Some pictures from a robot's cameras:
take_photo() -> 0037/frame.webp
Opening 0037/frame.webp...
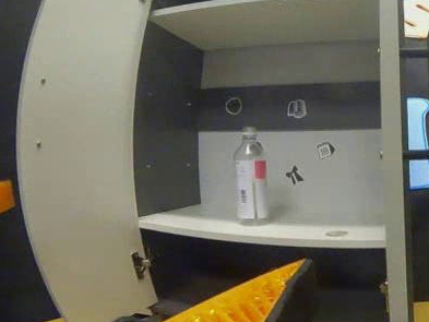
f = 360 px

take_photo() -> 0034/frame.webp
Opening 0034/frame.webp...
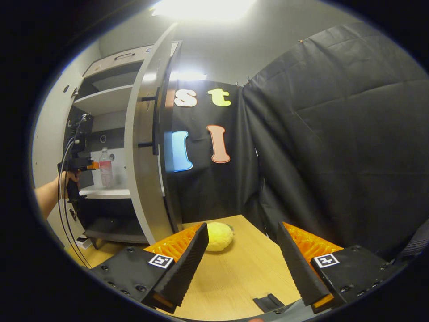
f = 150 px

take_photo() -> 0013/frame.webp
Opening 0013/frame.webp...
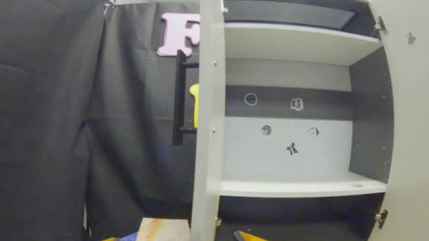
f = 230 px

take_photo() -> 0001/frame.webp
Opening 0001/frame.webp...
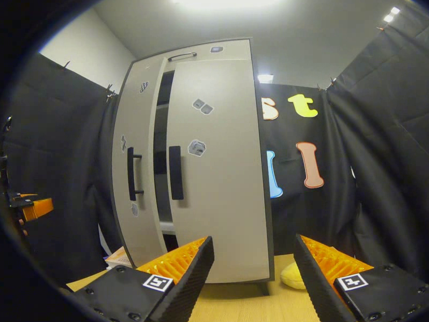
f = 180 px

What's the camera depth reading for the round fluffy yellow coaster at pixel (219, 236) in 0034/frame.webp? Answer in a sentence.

Measured from the camera, the round fluffy yellow coaster at pixel (219, 236) in 0034/frame.webp is 53.3 cm away.

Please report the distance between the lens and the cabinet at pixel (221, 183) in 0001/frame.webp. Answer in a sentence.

The cabinet at pixel (221, 183) in 0001/frame.webp appears at a camera distance of 45.2 cm.

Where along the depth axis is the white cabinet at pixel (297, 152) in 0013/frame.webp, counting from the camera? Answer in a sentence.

Measured from the camera, the white cabinet at pixel (297, 152) in 0013/frame.webp is 81.1 cm away.

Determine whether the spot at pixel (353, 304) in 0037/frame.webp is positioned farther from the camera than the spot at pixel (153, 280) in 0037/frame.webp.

No

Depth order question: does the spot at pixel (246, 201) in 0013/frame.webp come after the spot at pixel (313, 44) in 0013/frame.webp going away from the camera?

Yes

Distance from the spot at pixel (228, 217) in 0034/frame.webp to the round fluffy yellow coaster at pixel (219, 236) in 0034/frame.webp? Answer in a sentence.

The 3D distance between the round fluffy yellow coaster at pixel (219, 236) in 0034/frame.webp and the spot at pixel (228, 217) in 0034/frame.webp comes to 41.9 cm.

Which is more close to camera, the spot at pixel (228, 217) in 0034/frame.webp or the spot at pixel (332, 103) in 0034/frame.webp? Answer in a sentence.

Of the spot at pixel (332, 103) in 0034/frame.webp and the spot at pixel (228, 217) in 0034/frame.webp, the one nearer the lens is the spot at pixel (332, 103) in 0034/frame.webp.

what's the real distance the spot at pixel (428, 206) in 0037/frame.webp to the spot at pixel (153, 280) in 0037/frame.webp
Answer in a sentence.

The estimated distance from the spot at pixel (153, 280) in 0037/frame.webp to the spot at pixel (428, 206) in 0037/frame.webp is 73.0 cm.

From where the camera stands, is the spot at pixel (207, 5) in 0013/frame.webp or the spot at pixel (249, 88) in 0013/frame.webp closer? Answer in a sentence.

From the camera's viewpoint, the closer of the spot at pixel (207, 5) in 0013/frame.webp and the spot at pixel (249, 88) in 0013/frame.webp is the spot at pixel (207, 5) in 0013/frame.webp.

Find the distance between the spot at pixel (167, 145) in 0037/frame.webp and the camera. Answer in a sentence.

Relative to the camera, the spot at pixel (167, 145) in 0037/frame.webp sits at a depth of 85.5 cm.

